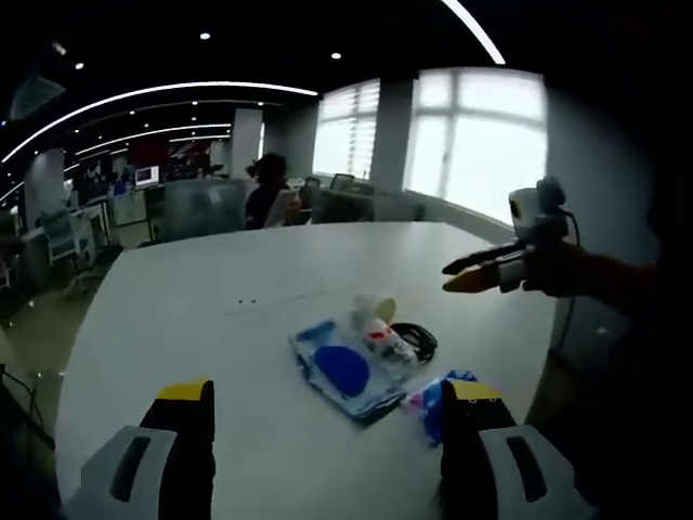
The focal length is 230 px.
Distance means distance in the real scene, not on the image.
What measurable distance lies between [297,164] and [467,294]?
18.338ft

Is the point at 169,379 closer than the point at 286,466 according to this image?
No

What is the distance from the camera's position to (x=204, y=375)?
0.325 meters

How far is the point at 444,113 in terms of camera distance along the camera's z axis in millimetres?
2208

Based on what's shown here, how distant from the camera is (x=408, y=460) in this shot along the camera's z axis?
0.761 feet

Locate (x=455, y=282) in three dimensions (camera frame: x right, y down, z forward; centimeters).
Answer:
(12.0, 0.9, 21.6)

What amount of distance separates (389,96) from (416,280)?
11.533 feet

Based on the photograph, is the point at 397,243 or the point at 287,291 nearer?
the point at 287,291

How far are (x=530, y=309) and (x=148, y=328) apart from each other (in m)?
1.178

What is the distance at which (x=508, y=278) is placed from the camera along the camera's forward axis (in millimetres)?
188

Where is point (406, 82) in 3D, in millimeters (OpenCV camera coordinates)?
(1012, -2869, 2461)

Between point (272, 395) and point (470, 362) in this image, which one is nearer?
point (272, 395)

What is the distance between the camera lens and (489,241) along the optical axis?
7.018 ft

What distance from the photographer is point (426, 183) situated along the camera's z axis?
108.06 inches

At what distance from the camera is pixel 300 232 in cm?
107.9

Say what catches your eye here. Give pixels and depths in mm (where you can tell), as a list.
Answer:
- large white oval table [218,303]: 516 mm
- black coiled cable [416,340]

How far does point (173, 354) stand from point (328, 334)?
32.5 centimetres

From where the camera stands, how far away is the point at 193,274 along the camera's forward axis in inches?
24.55
